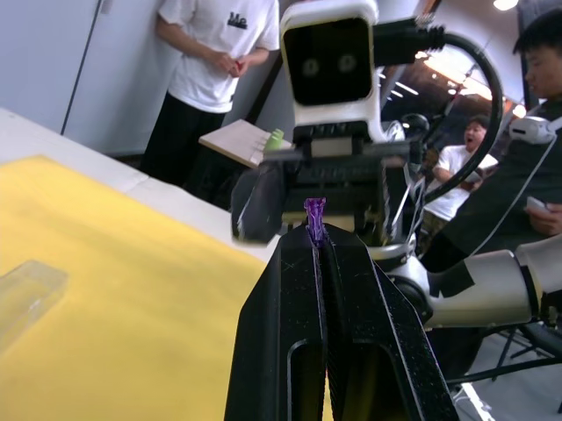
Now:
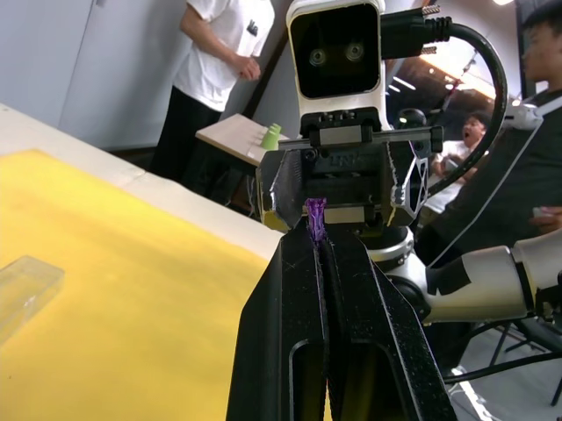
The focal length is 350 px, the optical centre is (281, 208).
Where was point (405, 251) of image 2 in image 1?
moved
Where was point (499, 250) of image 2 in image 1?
[502, 253]
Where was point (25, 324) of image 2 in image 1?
[30, 327]
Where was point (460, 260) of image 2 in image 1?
[463, 262]
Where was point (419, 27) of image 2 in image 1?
[411, 38]
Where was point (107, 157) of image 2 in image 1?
[111, 162]
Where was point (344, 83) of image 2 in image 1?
moved
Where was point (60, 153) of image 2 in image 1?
[64, 159]
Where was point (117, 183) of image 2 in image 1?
[120, 189]
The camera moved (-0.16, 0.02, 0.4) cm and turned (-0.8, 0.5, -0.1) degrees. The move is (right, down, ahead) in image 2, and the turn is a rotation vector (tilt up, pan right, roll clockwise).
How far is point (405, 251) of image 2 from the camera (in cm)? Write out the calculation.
Match in image 1: it moved, so can't triangulate
Depth ≈ 31.2 cm
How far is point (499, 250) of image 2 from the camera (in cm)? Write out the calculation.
Match in image 1: (502, 253)
Lens distortion: small
With the camera's turn undone = (502, 253) rotated by (0.8, -0.5, 0.1) degrees = (497, 248)
Shift in x = 497 − 499 = -2 px, too small to triangulate
Depth ≈ 33.0 cm
